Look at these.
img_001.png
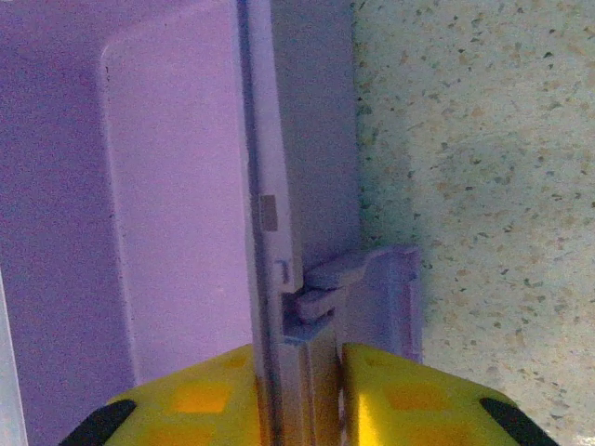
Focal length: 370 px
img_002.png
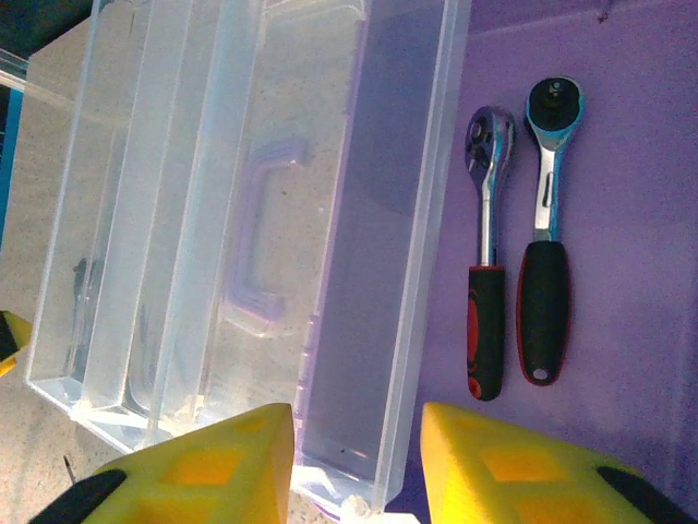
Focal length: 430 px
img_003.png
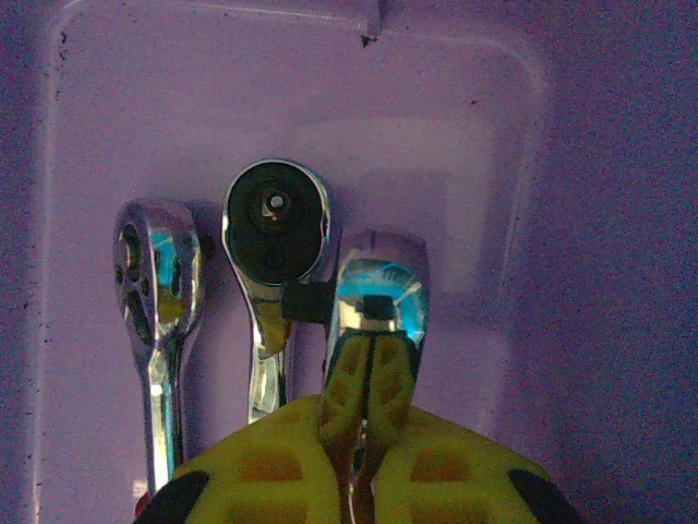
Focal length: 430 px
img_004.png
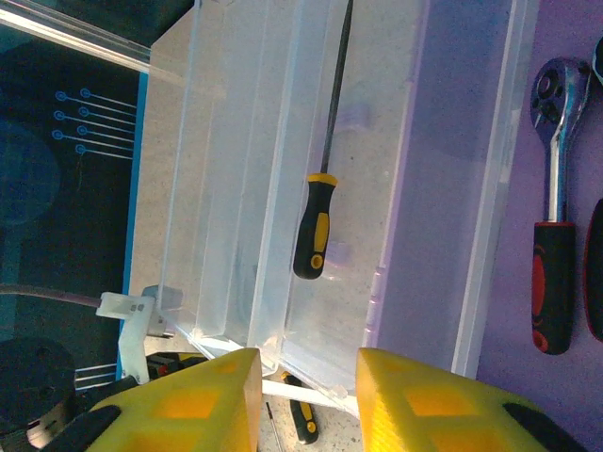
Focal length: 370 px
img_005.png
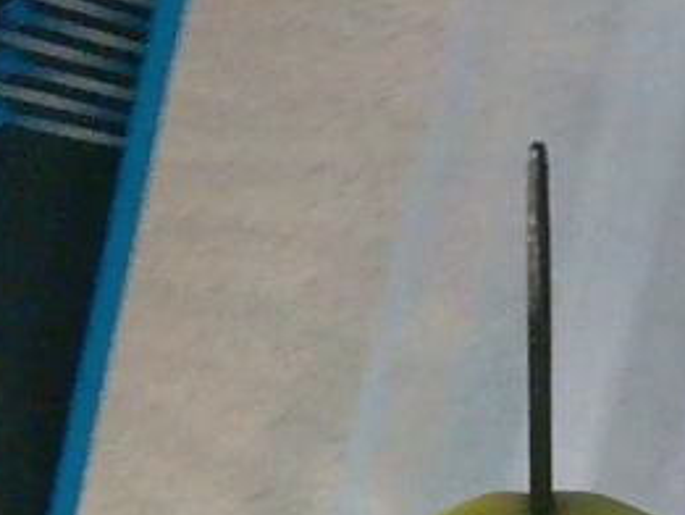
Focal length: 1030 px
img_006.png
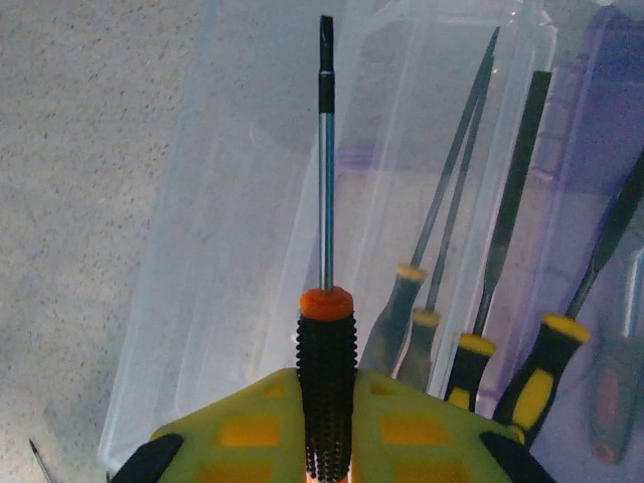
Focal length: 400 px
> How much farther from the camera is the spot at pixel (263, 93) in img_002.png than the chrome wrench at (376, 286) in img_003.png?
0.272 metres
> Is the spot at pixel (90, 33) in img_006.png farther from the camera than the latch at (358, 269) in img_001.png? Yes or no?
yes
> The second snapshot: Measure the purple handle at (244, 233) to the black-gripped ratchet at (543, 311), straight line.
0.225 metres
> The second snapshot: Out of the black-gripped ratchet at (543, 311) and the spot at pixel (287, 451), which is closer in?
the spot at pixel (287, 451)
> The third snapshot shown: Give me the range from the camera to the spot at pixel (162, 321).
0.103 metres
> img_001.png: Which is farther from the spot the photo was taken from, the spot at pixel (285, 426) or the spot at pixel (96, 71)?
the spot at pixel (96, 71)
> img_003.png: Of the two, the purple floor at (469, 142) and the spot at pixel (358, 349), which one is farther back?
the purple floor at (469, 142)
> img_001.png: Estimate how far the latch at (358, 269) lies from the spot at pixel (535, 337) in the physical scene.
0.081 metres
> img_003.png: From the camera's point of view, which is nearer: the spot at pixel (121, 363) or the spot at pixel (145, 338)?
the spot at pixel (145, 338)
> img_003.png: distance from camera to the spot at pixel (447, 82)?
0.112 metres
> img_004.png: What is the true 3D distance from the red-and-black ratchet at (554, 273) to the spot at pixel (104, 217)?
0.774 metres
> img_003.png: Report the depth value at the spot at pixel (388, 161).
0.116 metres
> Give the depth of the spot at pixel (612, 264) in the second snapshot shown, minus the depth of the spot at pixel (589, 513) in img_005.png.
0.115 metres
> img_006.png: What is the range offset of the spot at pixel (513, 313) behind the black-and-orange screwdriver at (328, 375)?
0.078 metres
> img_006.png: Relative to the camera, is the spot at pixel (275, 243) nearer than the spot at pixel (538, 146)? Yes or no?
no
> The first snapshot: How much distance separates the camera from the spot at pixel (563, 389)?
0.121 metres
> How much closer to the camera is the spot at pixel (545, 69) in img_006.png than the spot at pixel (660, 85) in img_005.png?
0.200 metres
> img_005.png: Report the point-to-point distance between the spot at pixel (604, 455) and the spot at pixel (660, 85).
0.137 metres
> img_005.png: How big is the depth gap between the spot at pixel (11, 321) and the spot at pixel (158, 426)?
0.130 metres
